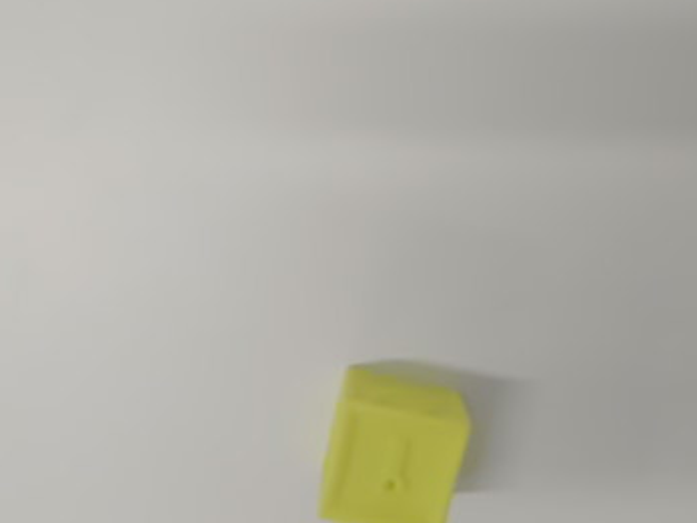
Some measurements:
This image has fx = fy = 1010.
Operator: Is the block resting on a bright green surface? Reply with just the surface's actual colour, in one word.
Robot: Grey
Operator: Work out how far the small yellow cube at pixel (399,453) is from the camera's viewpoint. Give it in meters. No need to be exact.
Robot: roughly 0.42 meters
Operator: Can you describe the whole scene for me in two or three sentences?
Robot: The view is mostly an empty, pale grey surface with soft bands of light and shade across it. Near the bottom, a yellow block with raised or grooved markings casts a soft shadow to its right. Nothing else stands out, and the picture is a little blurry.
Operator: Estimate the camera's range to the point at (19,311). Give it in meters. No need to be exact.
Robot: roughly 0.46 meters
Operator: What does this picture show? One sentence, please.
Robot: A yellow block with a small hole in its face sits on a plain pale grey surface, partly cut off by the bottom edge of the picture.
